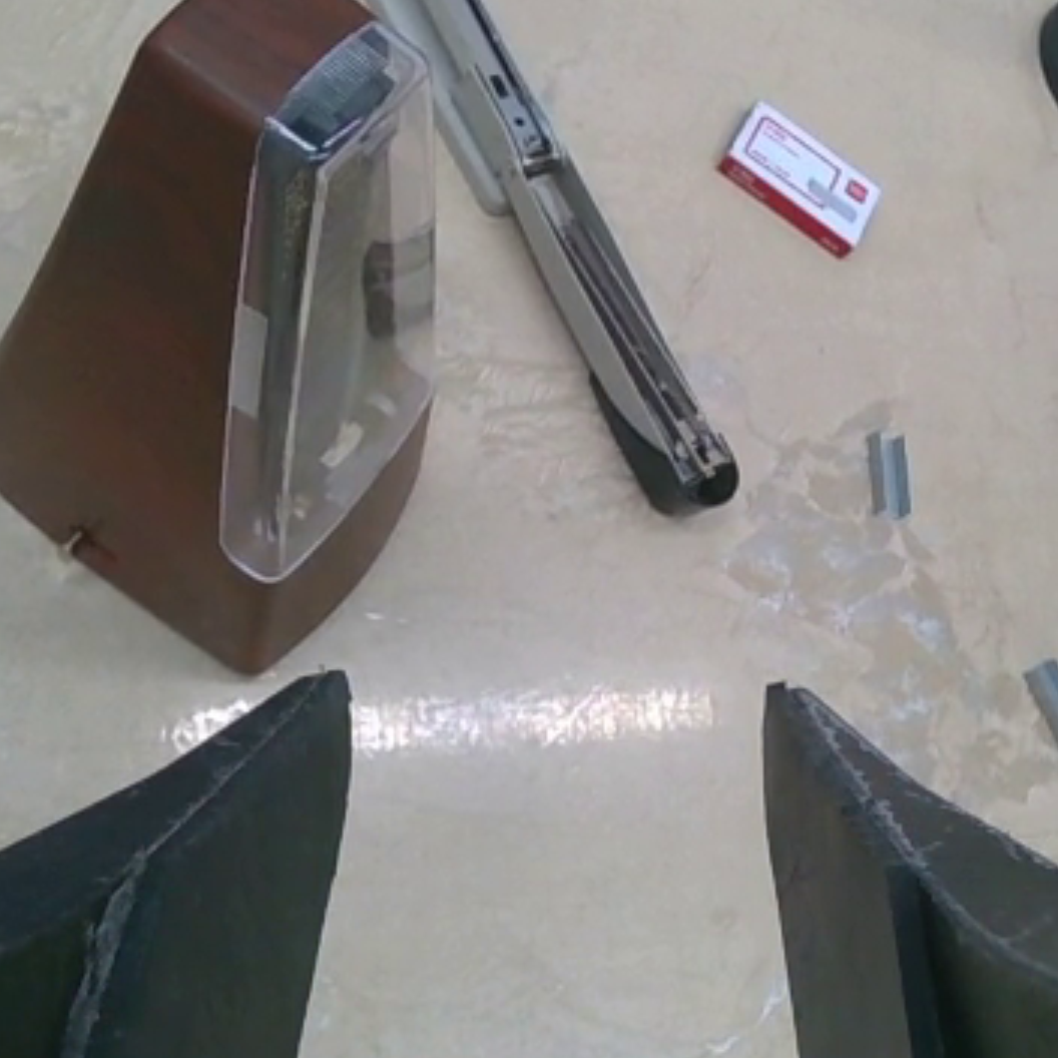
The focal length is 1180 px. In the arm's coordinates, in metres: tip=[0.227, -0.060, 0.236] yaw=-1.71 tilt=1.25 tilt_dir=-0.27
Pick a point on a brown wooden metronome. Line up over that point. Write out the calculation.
Brown wooden metronome: at (211, 380)
Going straight down, the gripper lands at: (288, 859)
Error right in the picture ≈ -0.044 m
Error up in the picture ≈ 0.082 m
Picture right, in the arm's axes = (cos(yaw), sin(yaw)) = (cos(-1.71), sin(-1.71)) = (-0.139, -0.990)
Picture up, in the arm's axes = (-sin(yaw), cos(yaw)) = (0.990, -0.139)
Move = error right · picture right + error up · picture up = -0.044 · (-0.139, -0.990) + 0.082 · (0.990, -0.139) = (0.087, 0.032) m
Target = tip + move = (0.227, -0.060) + (0.087, 0.032) = (0.314, -0.028) m
Length of the move = √(0.087² + 0.032²) = 0.093 m
Lined up already (within 0.02 m)? 0.093 ≥ 0.02, so no
